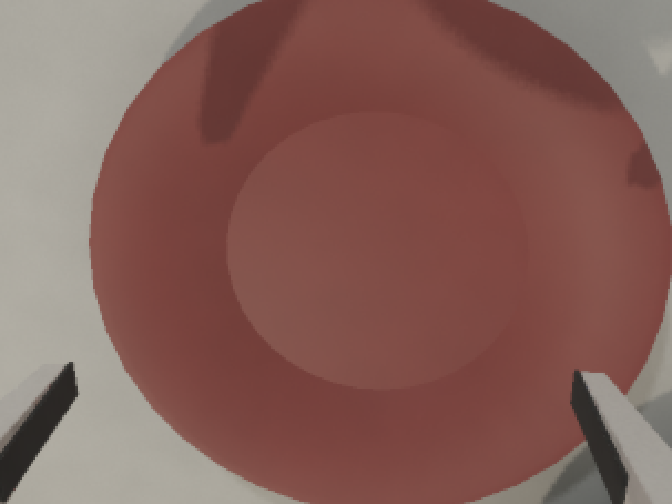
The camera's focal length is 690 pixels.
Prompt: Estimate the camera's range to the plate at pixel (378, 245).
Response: About 18.1 cm

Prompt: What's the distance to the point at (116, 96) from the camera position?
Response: About 17.6 cm

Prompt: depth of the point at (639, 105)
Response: About 16.3 cm

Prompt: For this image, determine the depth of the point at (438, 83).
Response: About 15.6 cm

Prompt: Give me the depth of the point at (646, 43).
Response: About 15.7 cm

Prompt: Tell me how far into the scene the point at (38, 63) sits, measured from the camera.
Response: About 17.4 cm

